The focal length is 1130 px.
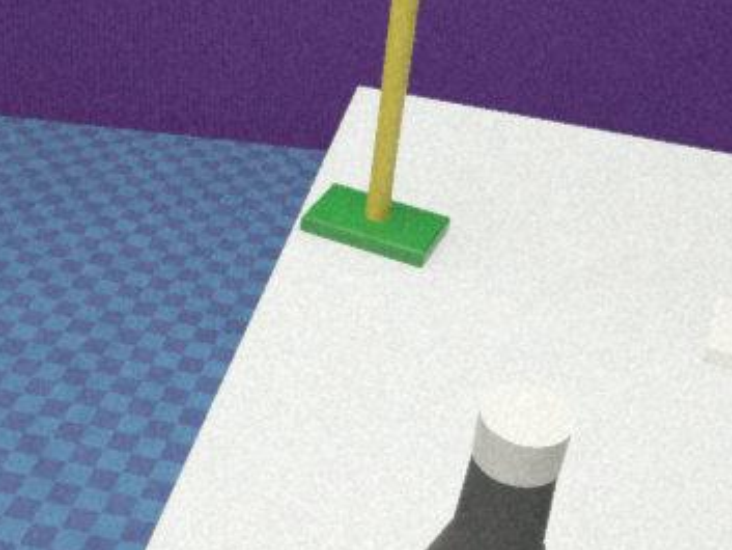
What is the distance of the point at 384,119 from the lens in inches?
31.82

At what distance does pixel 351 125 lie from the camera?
3.336 ft

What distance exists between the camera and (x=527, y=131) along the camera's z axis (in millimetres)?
1047

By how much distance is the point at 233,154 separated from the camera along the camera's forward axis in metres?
2.904

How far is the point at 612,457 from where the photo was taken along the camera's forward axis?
2.243 feet

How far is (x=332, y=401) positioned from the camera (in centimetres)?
70.0

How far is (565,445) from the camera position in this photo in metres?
0.345
